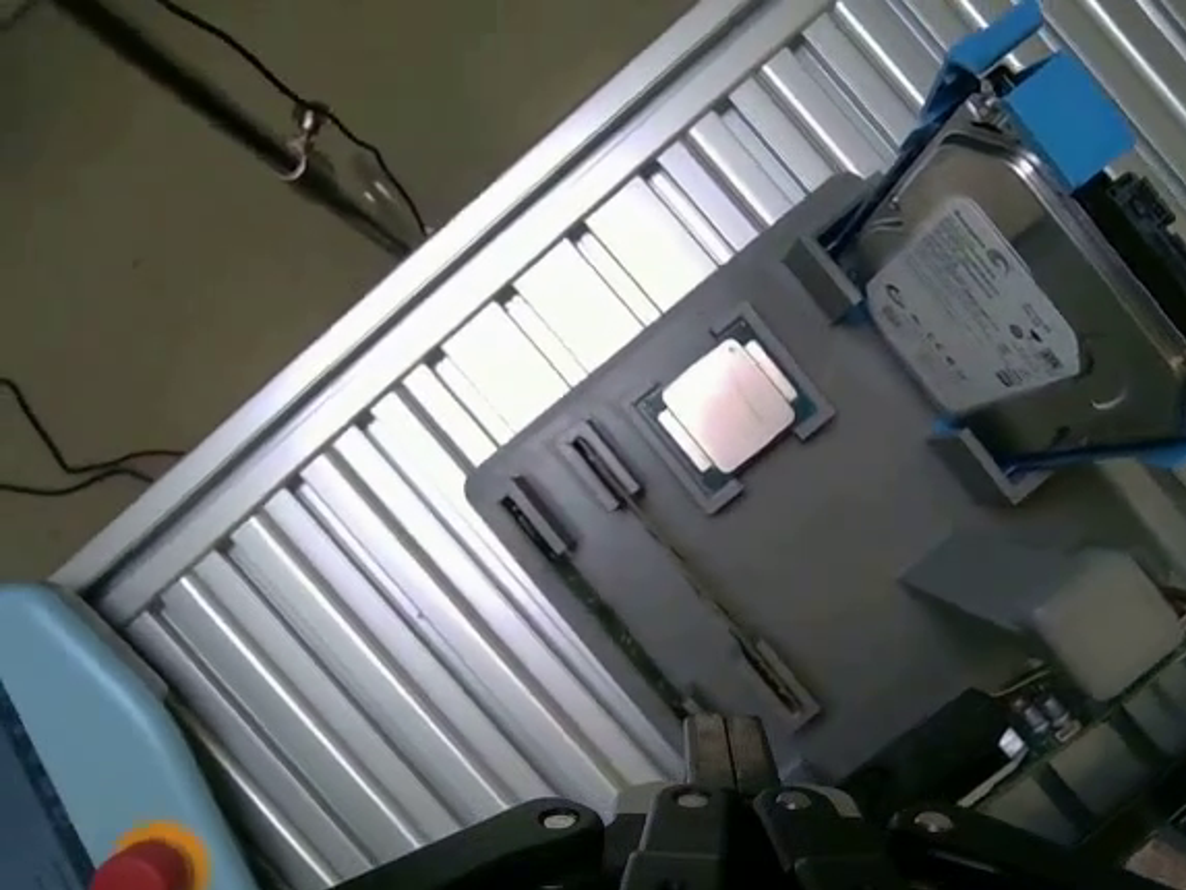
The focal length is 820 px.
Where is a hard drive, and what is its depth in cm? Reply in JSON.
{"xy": [994, 313], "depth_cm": 24.0}
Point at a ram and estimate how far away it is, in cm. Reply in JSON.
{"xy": [696, 590], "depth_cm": 33.4}
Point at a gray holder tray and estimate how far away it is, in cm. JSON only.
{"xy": [893, 518], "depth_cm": 33.4}
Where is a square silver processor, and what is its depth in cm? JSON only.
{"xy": [729, 402], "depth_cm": 31.9}
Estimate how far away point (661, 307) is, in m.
0.338
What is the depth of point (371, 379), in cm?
34.1
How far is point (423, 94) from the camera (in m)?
1.142
